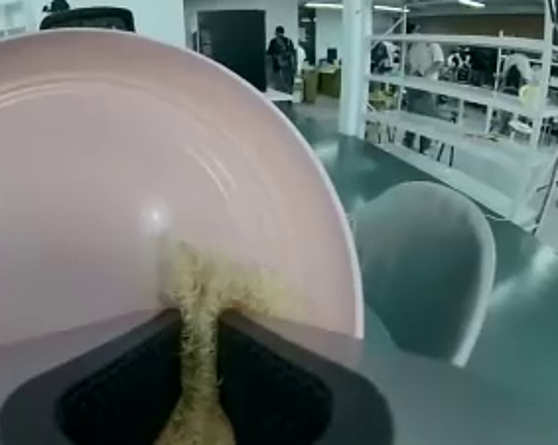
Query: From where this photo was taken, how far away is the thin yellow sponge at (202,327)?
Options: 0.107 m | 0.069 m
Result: 0.107 m
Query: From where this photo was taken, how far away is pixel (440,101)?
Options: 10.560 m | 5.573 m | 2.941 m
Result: 2.941 m
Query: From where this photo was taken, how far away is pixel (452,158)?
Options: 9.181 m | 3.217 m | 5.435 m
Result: 3.217 m
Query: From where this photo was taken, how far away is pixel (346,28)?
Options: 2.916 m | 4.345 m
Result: 2.916 m
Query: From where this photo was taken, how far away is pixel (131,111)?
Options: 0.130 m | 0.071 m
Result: 0.130 m
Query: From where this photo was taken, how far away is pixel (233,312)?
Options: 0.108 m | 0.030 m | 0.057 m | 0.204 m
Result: 0.108 m
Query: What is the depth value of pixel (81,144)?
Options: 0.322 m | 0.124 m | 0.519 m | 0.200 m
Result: 0.124 m
